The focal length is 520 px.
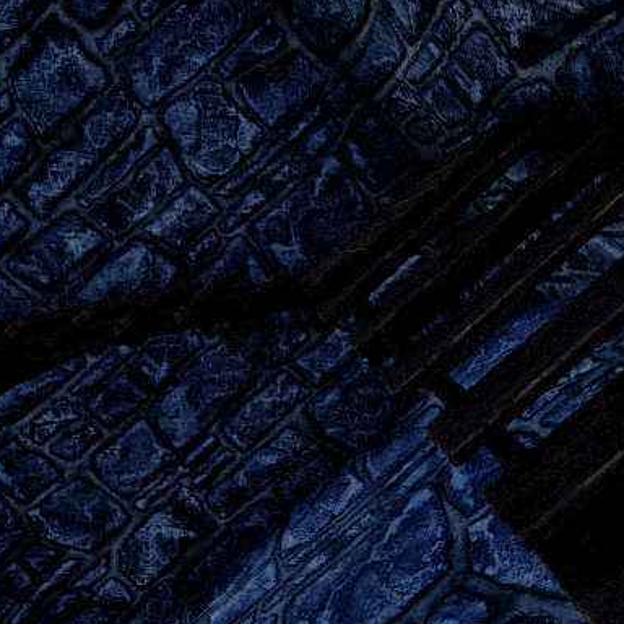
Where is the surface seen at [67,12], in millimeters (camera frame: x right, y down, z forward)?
(-2190, -2673, 4792)

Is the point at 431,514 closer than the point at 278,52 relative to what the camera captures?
Yes

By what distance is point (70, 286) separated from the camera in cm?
502

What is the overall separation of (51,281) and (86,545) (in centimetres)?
270

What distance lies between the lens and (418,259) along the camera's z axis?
517 cm

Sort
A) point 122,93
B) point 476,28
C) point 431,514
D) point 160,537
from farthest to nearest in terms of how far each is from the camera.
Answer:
point 160,537
point 122,93
point 431,514
point 476,28

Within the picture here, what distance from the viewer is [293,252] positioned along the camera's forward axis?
510cm

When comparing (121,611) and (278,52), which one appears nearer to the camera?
(278,52)

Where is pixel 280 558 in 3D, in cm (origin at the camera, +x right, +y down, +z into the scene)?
(-29, 225, 464)

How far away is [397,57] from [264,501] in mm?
4276

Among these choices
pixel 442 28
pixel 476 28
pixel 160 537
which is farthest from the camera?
pixel 160 537

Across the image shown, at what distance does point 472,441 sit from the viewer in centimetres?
189

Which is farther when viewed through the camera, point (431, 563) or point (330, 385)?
point (330, 385)

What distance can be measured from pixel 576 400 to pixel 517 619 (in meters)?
1.57

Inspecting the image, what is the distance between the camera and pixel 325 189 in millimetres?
5061

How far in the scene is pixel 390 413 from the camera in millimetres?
5314

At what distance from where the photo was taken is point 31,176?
4903 millimetres

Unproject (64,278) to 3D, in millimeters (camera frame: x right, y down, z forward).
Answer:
(-2365, -305, 5004)

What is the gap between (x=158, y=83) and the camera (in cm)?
489

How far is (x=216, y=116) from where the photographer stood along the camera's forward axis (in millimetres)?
4944

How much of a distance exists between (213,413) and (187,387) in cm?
37

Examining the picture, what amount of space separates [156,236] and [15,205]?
131cm

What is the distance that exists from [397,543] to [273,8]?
4627 mm
